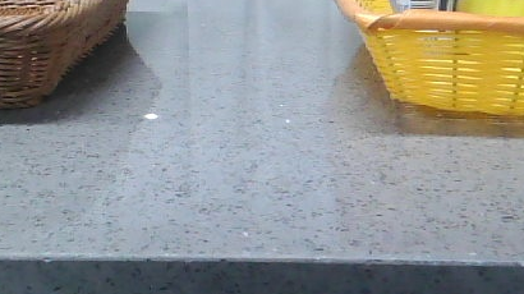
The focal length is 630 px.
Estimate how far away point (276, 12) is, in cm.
85.0
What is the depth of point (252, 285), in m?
0.256
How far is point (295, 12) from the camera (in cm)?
85.4
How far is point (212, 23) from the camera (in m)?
0.852
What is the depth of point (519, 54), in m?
0.340
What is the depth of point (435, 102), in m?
0.372
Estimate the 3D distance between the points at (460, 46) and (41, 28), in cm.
23.4
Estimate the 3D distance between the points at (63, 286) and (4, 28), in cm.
16.9
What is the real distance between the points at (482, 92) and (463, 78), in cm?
1.7
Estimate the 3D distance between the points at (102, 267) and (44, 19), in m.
0.175
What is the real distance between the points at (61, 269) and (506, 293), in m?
0.180
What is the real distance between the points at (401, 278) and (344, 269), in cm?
2.4
